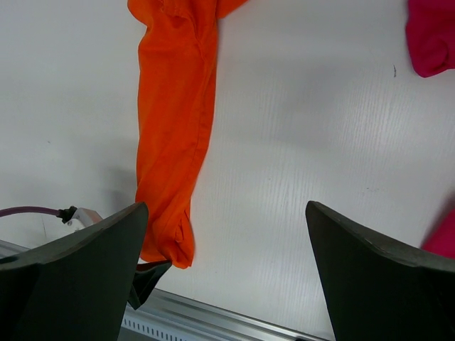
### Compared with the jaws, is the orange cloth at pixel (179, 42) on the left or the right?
Left

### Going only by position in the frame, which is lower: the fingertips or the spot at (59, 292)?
The spot at (59, 292)

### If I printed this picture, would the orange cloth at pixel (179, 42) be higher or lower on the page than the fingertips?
Higher

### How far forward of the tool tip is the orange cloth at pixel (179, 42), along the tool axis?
28.0 cm

